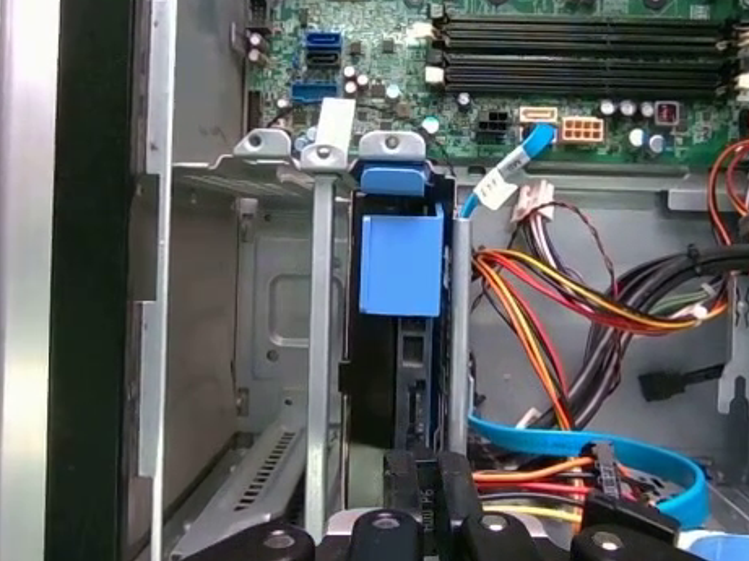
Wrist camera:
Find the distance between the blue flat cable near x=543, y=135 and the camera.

The depth is 26 cm.

